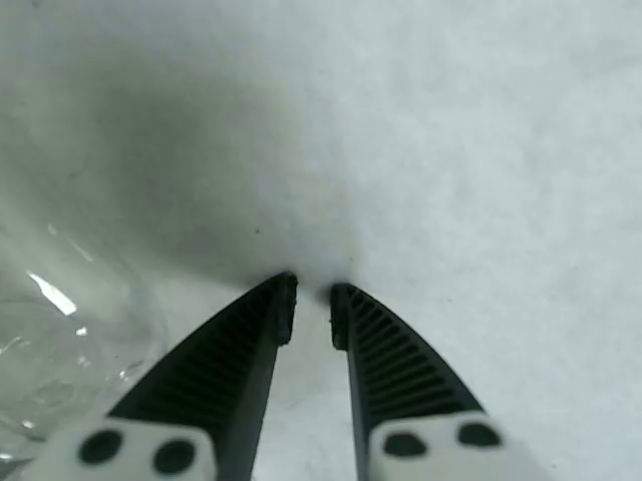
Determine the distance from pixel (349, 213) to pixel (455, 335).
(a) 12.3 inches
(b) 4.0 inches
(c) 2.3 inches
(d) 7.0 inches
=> (c) 2.3 inches
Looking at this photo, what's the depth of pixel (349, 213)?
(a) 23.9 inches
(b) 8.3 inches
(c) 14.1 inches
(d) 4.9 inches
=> (d) 4.9 inches
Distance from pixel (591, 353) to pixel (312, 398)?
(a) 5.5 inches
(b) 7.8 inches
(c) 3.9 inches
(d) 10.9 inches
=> (c) 3.9 inches
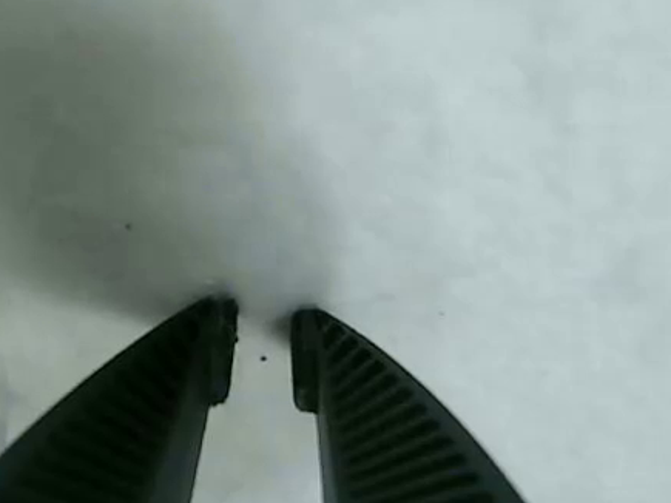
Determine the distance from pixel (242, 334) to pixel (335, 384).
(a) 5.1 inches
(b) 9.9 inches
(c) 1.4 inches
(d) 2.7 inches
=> (c) 1.4 inches
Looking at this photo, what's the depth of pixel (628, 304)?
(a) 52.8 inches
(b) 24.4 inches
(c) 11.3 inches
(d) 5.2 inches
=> (d) 5.2 inches
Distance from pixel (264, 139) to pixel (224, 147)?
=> 0.3 inches.
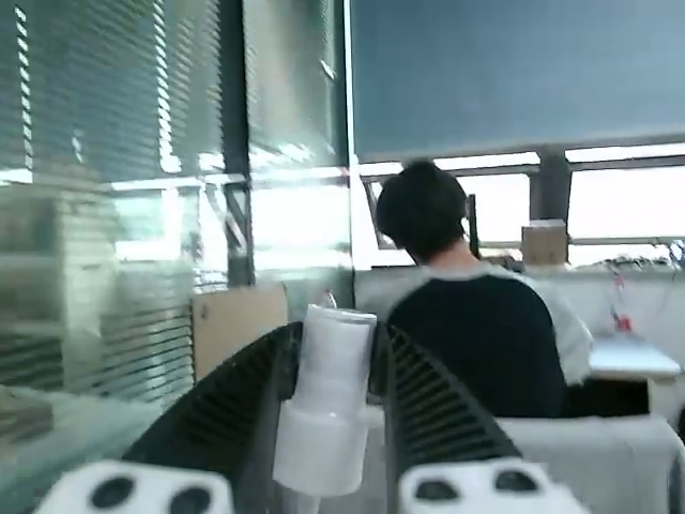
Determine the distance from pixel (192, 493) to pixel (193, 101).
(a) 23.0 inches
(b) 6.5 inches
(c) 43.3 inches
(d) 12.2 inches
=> (c) 43.3 inches
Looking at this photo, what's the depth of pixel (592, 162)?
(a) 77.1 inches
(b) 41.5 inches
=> (a) 77.1 inches
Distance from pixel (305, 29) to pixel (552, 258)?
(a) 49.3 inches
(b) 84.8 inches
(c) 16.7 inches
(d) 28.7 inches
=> (a) 49.3 inches
